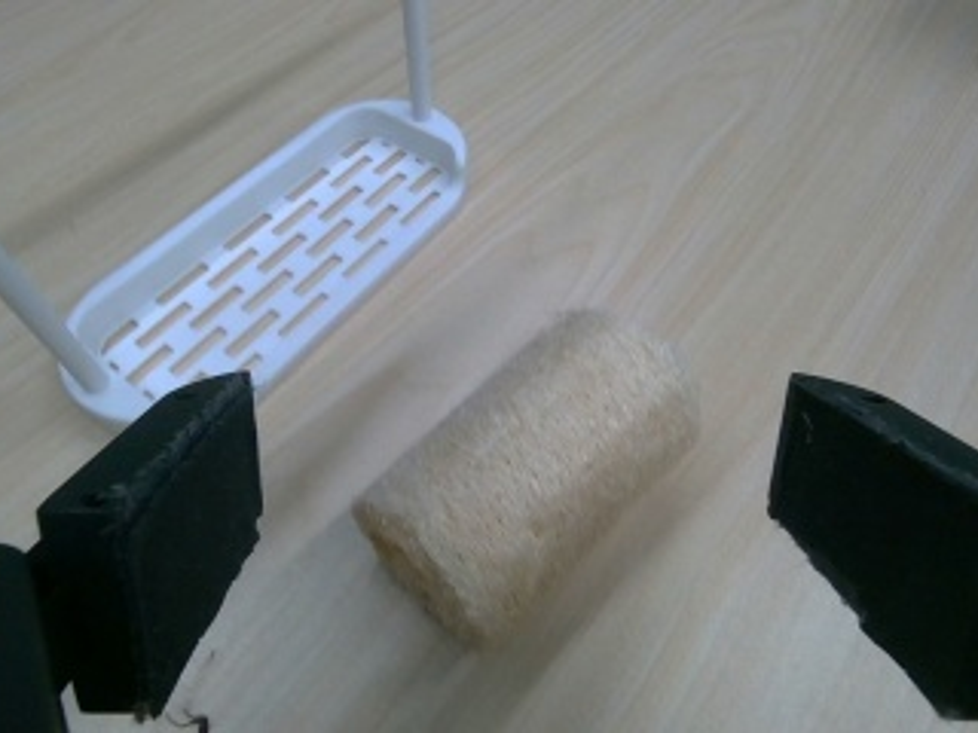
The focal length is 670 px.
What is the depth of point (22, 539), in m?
0.188
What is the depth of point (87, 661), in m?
0.066
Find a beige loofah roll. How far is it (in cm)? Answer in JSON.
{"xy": [499, 496], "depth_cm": 14.5}
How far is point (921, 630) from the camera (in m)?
0.072
